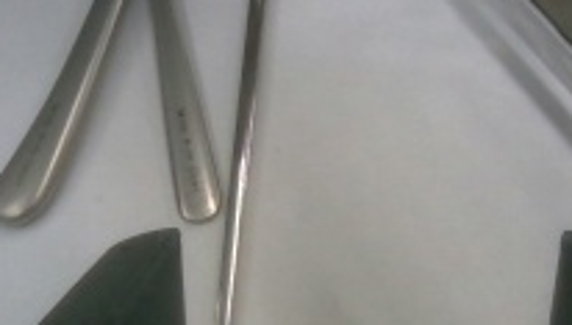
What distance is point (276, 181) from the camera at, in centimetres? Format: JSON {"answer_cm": 18.8}
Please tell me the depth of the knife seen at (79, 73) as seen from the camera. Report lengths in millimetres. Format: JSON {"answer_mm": 204}
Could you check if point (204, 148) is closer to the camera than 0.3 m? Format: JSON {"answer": true}
